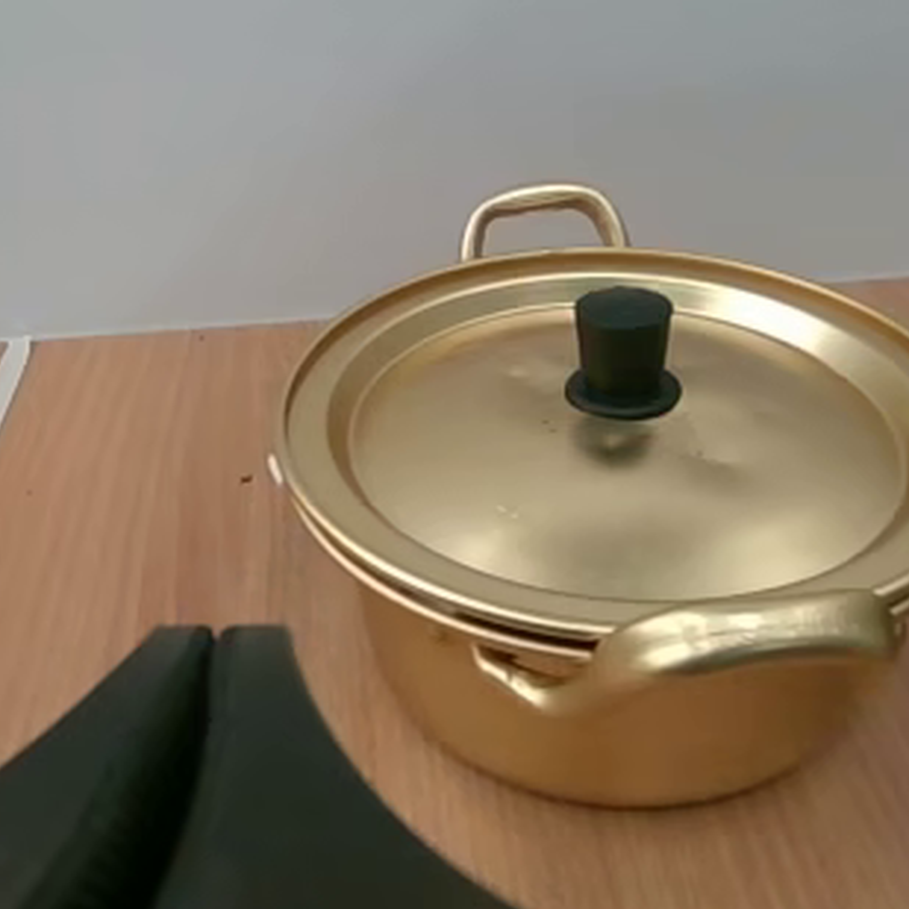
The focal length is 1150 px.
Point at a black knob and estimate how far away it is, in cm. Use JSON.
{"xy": [619, 345], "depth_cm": 26.4}
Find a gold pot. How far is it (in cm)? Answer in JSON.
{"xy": [657, 725], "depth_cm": 23.7}
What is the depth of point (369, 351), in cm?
31.8
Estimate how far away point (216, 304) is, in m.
0.50
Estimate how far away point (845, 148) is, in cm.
46.2
